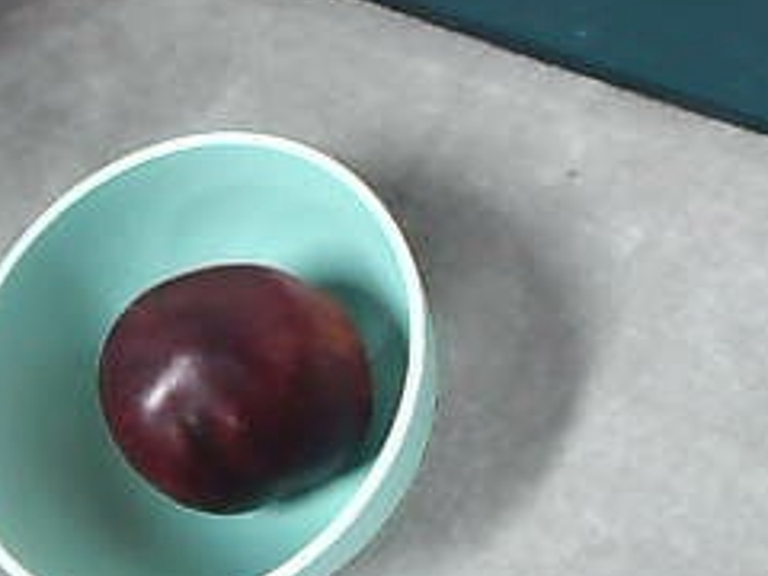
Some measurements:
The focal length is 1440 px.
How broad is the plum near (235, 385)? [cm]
roughly 6.2 cm
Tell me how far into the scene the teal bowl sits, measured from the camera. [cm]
roughly 34.5 cm
